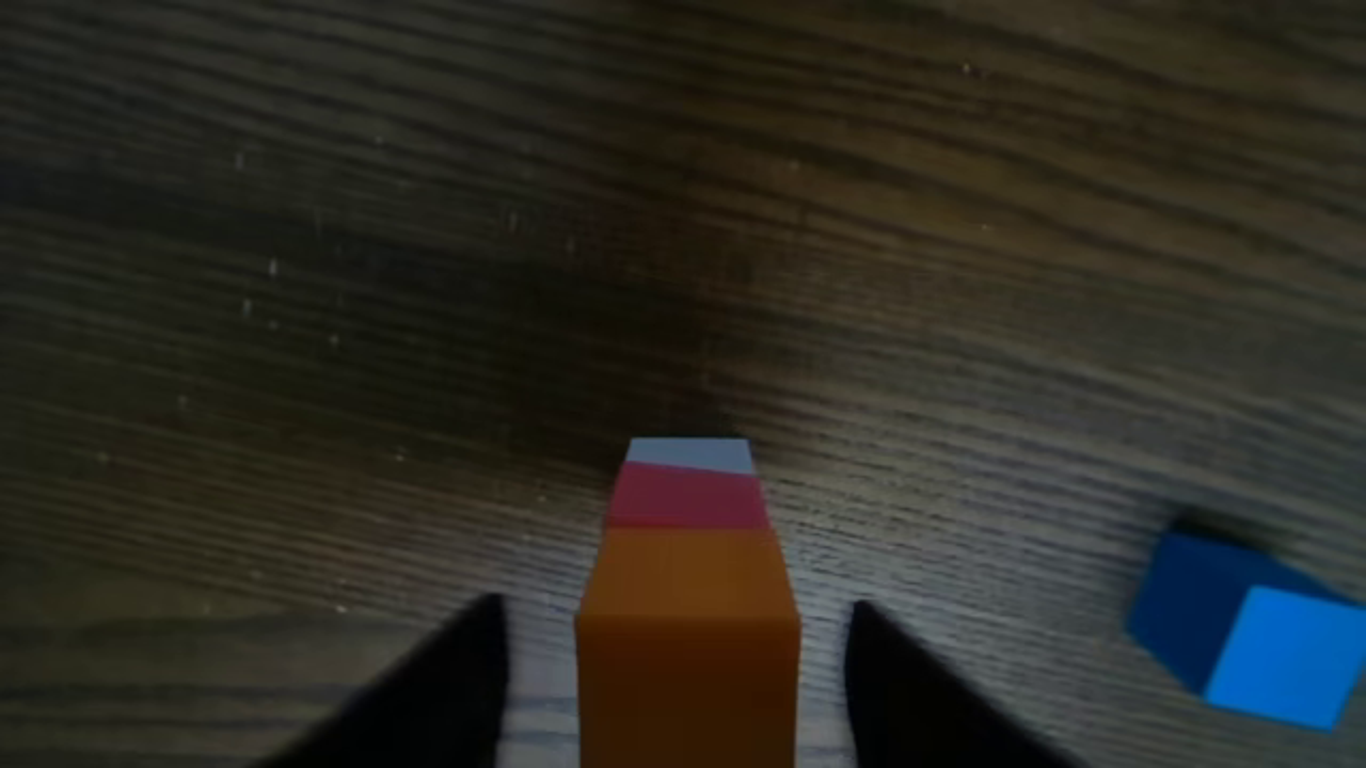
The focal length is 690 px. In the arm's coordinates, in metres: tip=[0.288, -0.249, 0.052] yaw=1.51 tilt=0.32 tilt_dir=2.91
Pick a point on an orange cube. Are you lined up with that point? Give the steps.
Orange cube: at (688, 643)
Going straight down, the gripper lands at: (669, 641)
Error right in the image ≈ 0.003 m
Error up in the image ≈ 0.008 m
Image right, in the arm's axes = (cos(yaw), sin(yaw)) = (cos(1.51), sin(1.51)) = (0.061, 0.998)
Image up, in the arm's axes = (-sin(yaw), cos(yaw)) = (-0.998, 0.061)
Move = error right * image right + error up * image up = 0.003 * (0.061, 0.998) + 0.008 * (-0.998, 0.061) = (-0.008, 0.003) m
New position = tip + move = (0.288, -0.249) + (-0.008, 0.003) = (0.280, -0.246) m
Distance to move = sqrt((-0.008)^2 + 0.003^2) = 0.009 m
Lined up (within 0.02 m)? 0.009 < 0.02, so yes
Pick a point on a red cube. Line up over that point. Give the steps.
Red cube: at (688, 502)
Going straight down, the gripper lands at: (669, 641)
Error right in the image ≈ 0.003 m
Error up in the image ≈ 0.013 m
Image right, in the arm's axes = (cos(yaw), sin(yaw)) = (cos(1.51), sin(1.51)) = (0.061, 0.998)
Image up, in the arm's axes = (-sin(yaw), cos(yaw)) = (-0.998, 0.061)
Move = error right * image right + error up * image up = 0.003 * (0.061, 0.998) + 0.013 * (-0.998, 0.061) = (-0.013, 0.004) m
New position = tip + move = (0.288, -0.249) + (-0.013, 0.004) = (0.275, -0.245) m
Distance to move = sqrt((-0.013)^2 + 0.004^2) = 0.014 m
Lined up before the move (within 0.02 m)? 0.014 < 0.02, so yes
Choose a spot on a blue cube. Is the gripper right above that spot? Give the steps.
Blue cube: at (1249, 628)
Going straight down, the gripper lands at: (669, 641)
Error right in the image ≈ 0.112 m
Error up in the image ≈ -0.016 m
Image right, in the arm's axes = (cos(yaw), sin(yaw)) = (cos(1.51), sin(1.51)) = (0.061, 0.998)
Image up, in the arm's axes = (-sin(yaw), cos(yaw)) = (-0.998, 0.061)
Move = error right * image right + error up * image up = 0.112 * (0.061, 0.998) + (-0.016) * (-0.998, 0.061) = (0.023, 0.111) m
New position = tip + move = (0.288, -0.249) + (0.023, 0.111) = (0.311, -0.138) m
Distance to move = sqrt(0.023^2 + 0.111^2) = 0.113 m
Lined up (within 0.02 m)? 0.113 >= 0.02, so no
